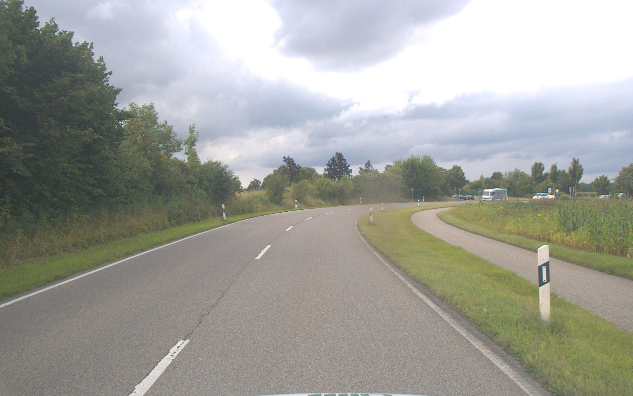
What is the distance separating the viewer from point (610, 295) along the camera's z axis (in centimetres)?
1033

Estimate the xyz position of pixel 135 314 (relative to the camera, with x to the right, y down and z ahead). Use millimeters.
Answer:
(-2461, 1504, 7280)

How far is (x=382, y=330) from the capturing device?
20.8 feet

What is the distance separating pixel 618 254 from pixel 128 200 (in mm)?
21431

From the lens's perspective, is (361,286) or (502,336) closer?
(502,336)

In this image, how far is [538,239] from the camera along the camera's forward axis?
2097 cm

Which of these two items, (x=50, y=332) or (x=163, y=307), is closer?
(x=50, y=332)

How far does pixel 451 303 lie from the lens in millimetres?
7977

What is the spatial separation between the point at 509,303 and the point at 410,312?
160cm

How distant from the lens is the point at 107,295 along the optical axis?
8.61 m

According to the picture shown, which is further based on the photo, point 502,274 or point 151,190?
point 151,190

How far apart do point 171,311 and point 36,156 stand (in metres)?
13.7

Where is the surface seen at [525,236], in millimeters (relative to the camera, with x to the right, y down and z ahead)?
(8976, 1567, 22898)

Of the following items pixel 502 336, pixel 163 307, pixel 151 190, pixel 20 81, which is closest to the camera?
pixel 502 336

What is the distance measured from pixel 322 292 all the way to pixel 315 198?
6491cm

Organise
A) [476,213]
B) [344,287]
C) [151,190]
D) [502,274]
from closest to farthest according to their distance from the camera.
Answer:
[344,287] < [502,274] < [151,190] < [476,213]

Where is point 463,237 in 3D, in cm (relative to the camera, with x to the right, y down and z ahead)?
(688, 173, 2485)

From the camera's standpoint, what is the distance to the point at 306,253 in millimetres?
15340

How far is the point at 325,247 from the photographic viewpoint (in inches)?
680

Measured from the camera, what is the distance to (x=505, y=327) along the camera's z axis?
6.17 m

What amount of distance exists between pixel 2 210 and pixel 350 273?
495 inches

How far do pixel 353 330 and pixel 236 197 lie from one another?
41203 millimetres

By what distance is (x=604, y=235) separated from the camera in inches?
677
